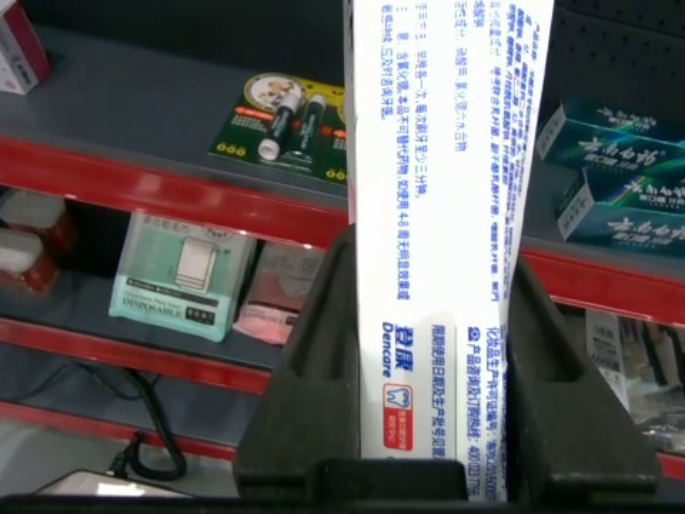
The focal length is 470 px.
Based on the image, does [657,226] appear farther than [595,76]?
No

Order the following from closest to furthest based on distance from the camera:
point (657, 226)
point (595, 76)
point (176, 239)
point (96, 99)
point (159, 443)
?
point (657, 226)
point (96, 99)
point (595, 76)
point (176, 239)
point (159, 443)

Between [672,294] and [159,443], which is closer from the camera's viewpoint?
[672,294]

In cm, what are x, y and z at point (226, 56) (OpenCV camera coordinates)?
(-11.2, -19.3, 46.2)

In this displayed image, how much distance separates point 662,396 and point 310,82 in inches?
26.41

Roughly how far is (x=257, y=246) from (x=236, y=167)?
421 mm

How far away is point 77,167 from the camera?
36.8cm

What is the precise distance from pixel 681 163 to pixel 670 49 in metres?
0.210

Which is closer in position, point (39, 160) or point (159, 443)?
point (39, 160)

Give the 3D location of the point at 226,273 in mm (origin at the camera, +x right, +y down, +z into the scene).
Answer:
(-173, 25, 710)

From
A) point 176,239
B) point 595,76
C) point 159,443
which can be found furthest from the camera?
point 159,443

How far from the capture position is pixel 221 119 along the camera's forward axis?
1.328 feet

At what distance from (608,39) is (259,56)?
38.9 cm

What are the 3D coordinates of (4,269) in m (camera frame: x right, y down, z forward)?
(-0.482, 0.018, 0.708)

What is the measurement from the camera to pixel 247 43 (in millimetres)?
477

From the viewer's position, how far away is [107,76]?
1.395 feet

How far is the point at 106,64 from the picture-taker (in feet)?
1.427

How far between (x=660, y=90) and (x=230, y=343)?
0.669m

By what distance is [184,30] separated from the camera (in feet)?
1.554

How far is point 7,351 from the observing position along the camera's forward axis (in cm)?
108.3

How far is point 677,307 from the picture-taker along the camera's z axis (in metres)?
0.360

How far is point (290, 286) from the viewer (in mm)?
749

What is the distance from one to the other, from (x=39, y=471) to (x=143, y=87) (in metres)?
0.953
